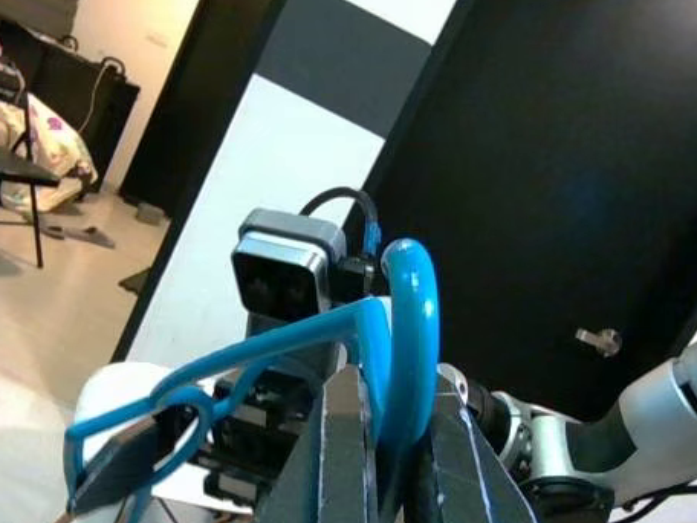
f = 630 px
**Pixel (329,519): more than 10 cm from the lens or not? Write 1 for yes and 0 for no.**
0

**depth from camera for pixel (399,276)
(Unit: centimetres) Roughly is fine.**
Approx. 8 cm

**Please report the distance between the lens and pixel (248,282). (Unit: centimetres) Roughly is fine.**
Approx. 26 cm

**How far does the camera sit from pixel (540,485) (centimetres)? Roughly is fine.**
Approx. 38 cm

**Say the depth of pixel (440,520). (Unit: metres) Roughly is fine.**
Approx. 0.07 m

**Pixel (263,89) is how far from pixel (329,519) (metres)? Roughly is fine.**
Approx. 1.15 m

